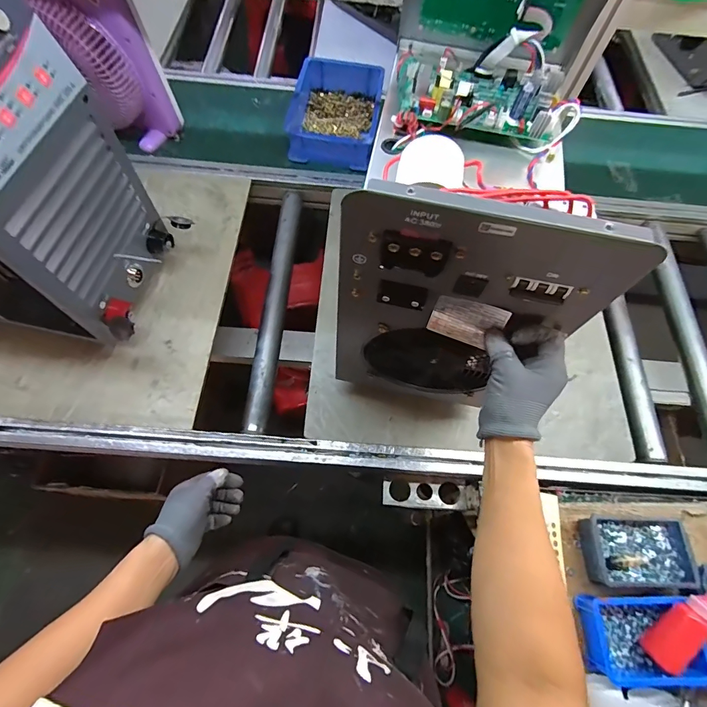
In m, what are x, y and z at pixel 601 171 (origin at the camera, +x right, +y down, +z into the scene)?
(0.645, -0.473, 1.009)

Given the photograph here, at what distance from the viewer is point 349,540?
1328 millimetres

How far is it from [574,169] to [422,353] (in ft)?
2.838

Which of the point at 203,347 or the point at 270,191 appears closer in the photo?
the point at 203,347

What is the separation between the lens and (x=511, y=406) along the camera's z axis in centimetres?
37.0

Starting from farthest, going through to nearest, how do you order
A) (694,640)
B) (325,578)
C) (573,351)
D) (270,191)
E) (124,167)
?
(270,191) > (573,351) > (124,167) > (694,640) > (325,578)

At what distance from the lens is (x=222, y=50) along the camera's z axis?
1184 mm

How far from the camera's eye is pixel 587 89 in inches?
48.15

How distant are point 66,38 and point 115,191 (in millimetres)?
439

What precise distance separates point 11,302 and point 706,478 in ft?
4.230

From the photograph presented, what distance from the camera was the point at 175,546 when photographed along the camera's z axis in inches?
17.22

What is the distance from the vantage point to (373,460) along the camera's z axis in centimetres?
66.9

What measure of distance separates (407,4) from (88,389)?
2.623ft

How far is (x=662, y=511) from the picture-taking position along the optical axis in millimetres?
635

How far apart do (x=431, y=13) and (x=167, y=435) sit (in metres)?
0.774

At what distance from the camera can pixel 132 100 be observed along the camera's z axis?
2.894 feet

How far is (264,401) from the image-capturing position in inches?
28.66

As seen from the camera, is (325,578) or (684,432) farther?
(684,432)

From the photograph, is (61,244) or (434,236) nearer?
(434,236)

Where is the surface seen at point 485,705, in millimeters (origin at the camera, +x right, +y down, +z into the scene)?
(105, 280, 309)

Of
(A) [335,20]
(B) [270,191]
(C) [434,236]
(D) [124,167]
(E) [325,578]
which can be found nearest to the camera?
(C) [434,236]

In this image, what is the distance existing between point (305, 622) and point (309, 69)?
1.181 m

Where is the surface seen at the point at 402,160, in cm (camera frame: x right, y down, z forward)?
(5.6, -22.2, 44.6)
